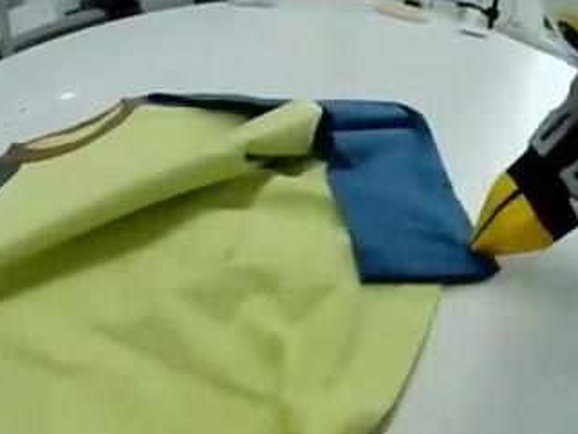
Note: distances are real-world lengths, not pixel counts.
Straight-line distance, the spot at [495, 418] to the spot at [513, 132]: 14.0 inches.
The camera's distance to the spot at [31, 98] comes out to 16.1 inches.
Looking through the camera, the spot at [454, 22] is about 52.5 inches away.
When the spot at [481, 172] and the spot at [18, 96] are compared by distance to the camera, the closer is the spot at [481, 172].
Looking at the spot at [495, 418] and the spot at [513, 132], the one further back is the spot at [513, 132].
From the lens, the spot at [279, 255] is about 7.2 inches away.
